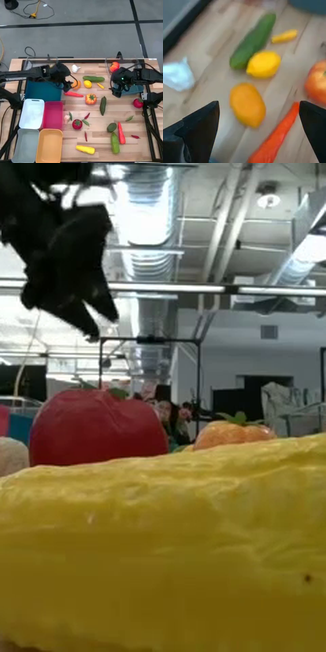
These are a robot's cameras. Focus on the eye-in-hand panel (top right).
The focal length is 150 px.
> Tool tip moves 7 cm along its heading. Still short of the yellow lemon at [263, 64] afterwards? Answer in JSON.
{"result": true}
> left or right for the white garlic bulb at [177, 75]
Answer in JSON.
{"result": "left"}
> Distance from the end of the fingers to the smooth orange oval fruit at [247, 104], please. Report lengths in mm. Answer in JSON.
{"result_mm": 125}
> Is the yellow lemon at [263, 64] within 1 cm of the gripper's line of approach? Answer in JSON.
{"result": false}
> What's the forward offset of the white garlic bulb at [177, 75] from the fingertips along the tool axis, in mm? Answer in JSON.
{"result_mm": 147}
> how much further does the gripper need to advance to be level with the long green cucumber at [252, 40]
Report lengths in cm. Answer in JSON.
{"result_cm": 21}
